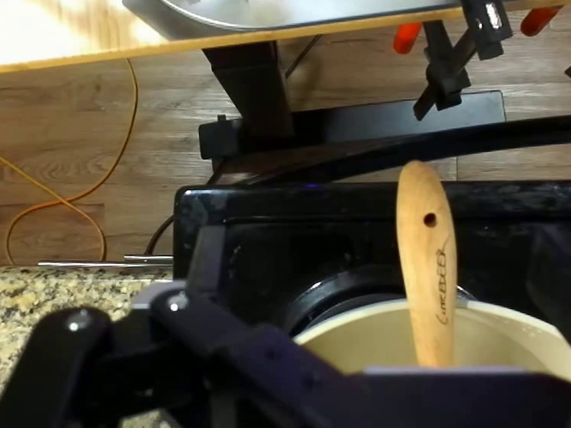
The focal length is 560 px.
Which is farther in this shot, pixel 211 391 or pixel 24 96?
pixel 24 96

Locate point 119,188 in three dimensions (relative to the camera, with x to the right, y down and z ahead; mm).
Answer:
(-392, -62, 1313)

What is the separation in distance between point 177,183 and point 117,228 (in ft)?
0.579

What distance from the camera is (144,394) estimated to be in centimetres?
11.7

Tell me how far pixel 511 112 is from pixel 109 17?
1041 mm

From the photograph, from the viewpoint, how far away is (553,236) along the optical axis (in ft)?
0.492

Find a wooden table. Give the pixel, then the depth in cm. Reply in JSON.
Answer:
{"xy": [40, 2], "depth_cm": 42.5}

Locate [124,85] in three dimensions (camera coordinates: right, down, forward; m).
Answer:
(-0.385, -0.308, 1.327)

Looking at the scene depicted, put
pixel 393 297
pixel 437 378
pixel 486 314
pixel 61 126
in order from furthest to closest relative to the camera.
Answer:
pixel 61 126, pixel 393 297, pixel 486 314, pixel 437 378

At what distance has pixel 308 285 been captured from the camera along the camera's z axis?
384 mm

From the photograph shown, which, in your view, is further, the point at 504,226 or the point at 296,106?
the point at 296,106

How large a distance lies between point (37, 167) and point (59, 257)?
0.223 meters

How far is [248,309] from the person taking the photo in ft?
1.264

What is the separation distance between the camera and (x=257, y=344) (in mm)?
94

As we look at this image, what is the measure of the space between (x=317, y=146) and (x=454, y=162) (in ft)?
1.005

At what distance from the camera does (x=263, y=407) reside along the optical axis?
0.087 m

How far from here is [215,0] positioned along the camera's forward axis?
409 millimetres

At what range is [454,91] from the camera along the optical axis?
473 millimetres
